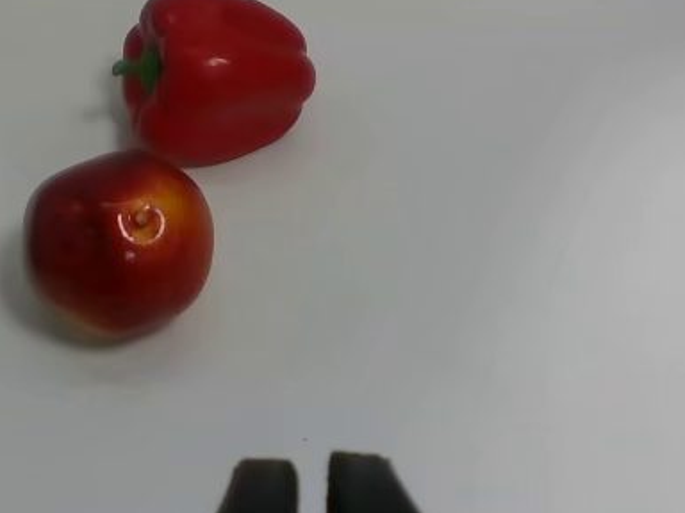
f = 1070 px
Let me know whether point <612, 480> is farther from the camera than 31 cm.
Yes.

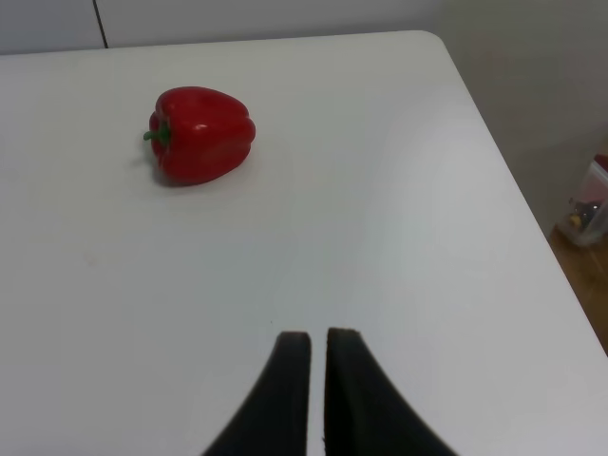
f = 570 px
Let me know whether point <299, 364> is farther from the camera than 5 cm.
Yes.

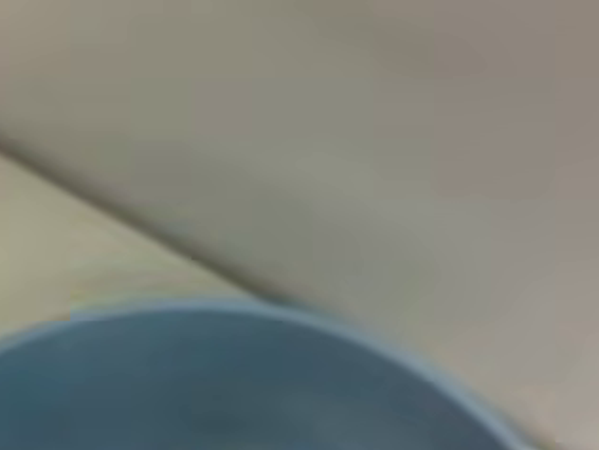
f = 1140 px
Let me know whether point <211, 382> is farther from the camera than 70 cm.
No.

